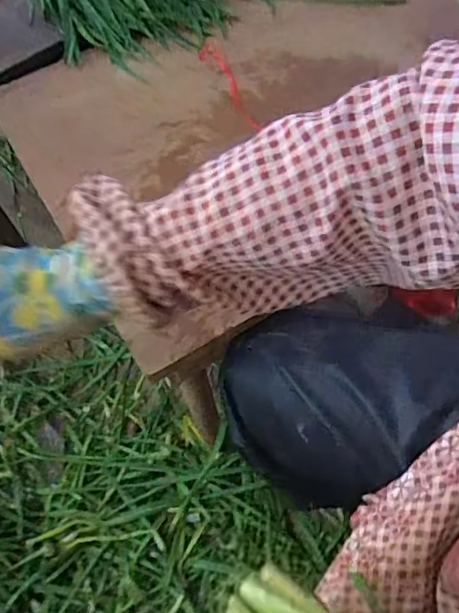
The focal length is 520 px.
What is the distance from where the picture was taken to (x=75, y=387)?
853mm

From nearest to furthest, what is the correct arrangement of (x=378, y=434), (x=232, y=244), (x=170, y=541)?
(x=232, y=244) < (x=378, y=434) < (x=170, y=541)

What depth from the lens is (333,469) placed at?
0.436 meters

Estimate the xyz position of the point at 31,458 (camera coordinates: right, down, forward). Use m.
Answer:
(-0.289, 0.222, 0.773)

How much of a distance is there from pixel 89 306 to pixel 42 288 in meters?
0.027

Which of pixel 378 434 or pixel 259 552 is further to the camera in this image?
pixel 259 552

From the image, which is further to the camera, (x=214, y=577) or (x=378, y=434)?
(x=214, y=577)

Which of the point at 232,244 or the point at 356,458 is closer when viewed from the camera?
the point at 232,244

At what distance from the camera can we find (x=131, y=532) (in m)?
0.724

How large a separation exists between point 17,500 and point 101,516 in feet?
0.400

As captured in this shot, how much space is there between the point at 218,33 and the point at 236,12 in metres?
0.056

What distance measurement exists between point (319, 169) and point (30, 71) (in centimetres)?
53.8

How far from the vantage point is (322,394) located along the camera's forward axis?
16.97 inches

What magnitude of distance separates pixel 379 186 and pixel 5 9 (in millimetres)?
703

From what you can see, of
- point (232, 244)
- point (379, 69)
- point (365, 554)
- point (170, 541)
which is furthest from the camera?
point (170, 541)

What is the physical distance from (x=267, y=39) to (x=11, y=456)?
26.54 inches

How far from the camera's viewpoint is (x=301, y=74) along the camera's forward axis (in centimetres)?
61.9

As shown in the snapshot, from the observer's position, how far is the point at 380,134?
247 millimetres

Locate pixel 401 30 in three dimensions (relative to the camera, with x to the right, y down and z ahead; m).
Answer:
(0.213, -0.341, 0.640)

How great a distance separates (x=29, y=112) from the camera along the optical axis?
2.010ft

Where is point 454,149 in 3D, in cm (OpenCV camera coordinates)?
(9.5, -6.6, 22.0)

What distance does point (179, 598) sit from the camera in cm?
66.6

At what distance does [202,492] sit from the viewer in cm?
73.7
